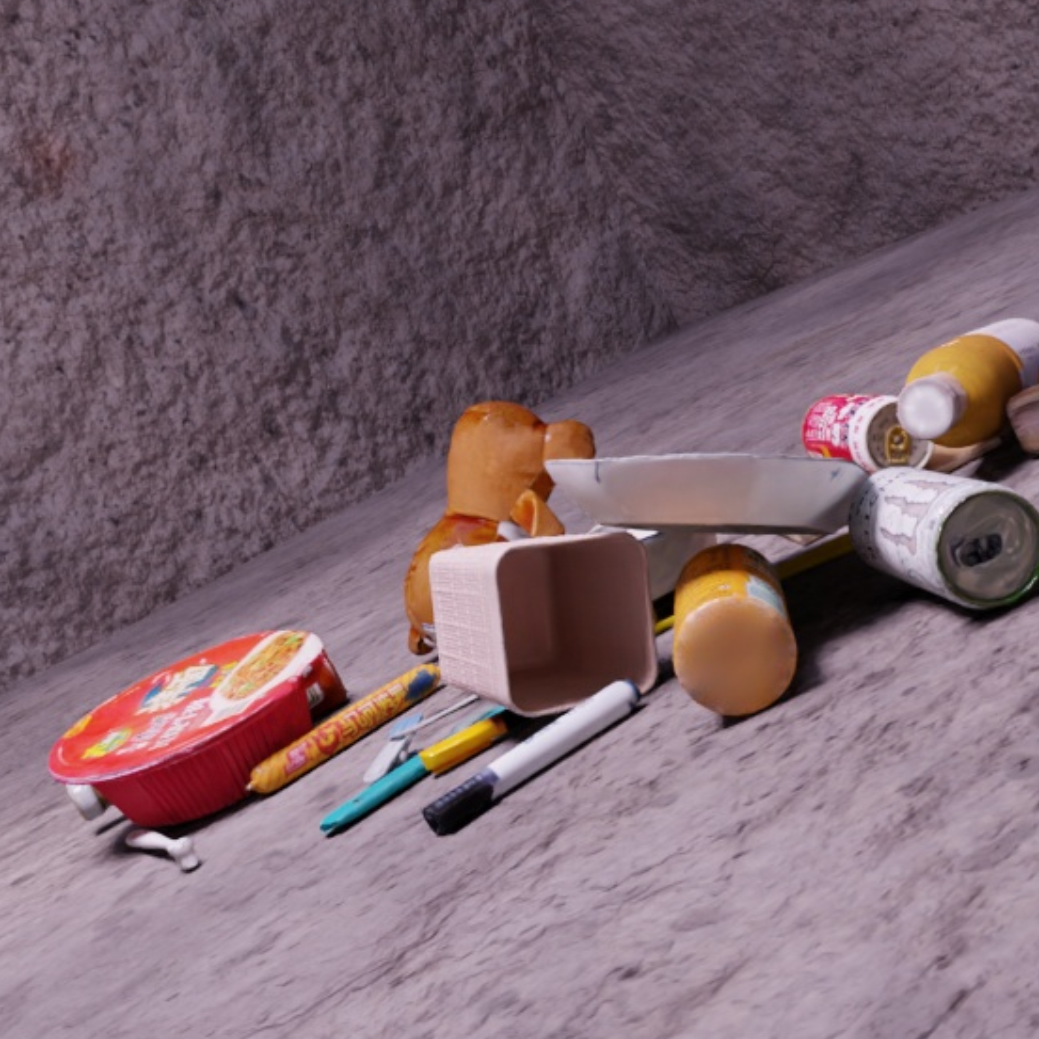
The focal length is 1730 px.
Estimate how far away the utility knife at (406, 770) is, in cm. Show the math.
Edge pixels: (320, 830), (504, 719)
True size across the view: about 12.3 cm
Size in pixels = sqrt((504 - 320)^2 + (830 - 719)^2) = 215 px
Distance = focal length * true size / size in pixels = 1730 * 12.3 / 215 = 99.0 cm
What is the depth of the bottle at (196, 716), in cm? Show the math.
Edge pixels: (69, 796), (335, 665)
True size across the view: about 22.0 cm
Size in pixels = sqrt((335 - 69)^2 + (796 - 665)^2) = 297 px
Distance = focal length * true size / size in pixels = 1730 * 22.0 / 297 = 128.1 cm
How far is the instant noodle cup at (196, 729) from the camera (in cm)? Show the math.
Edge pixels: (69, 797), (333, 665)
True size across the view: about 20.2 cm
Size in pixels = sqrt((333 - 69)^2 + (797 - 665)^2) = 295 px
Distance = focal length * true size / size in pixels = 1730 * 20.2 / 295 = 118.5 cm
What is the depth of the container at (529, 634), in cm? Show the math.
Edge pixels: (434, 623), (652, 623)
True size across the view: about 12.0 cm
Size in pixels = 652 - 434 = 218 px
Distance = focal length * true size / size in pixels = 1730 * 12.0 / 218 = 95.2 cm
